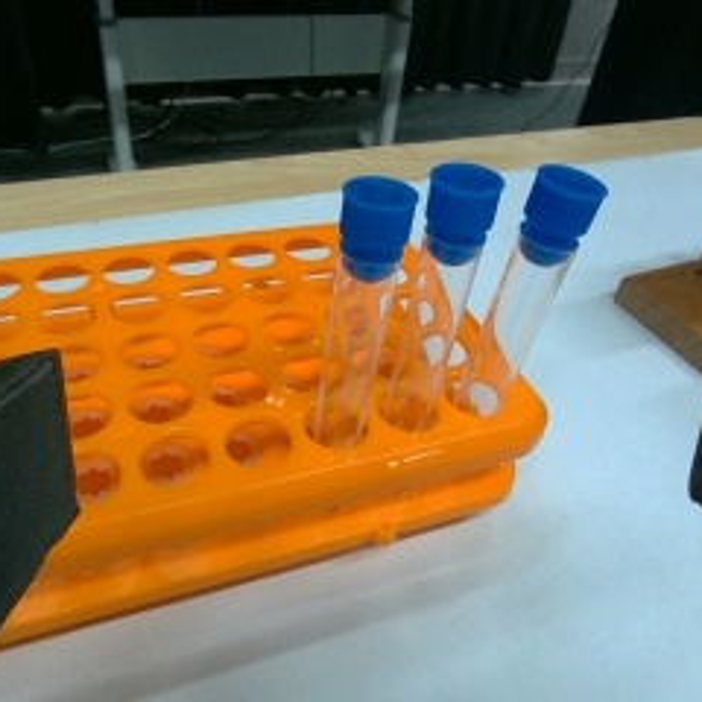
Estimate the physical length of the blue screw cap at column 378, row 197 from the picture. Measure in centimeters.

Somewhere around 2.3 cm.

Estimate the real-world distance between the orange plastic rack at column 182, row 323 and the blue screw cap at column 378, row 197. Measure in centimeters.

Straight line: 9.6 cm.

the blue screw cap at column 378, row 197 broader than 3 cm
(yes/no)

no

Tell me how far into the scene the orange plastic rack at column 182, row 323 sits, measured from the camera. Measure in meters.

The orange plastic rack at column 182, row 323 sits about 0.207 m away.

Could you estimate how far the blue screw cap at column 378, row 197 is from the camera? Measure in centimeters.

Depth: 13.5 cm.

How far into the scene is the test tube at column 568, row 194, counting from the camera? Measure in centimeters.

Roughly 14.0 cm.

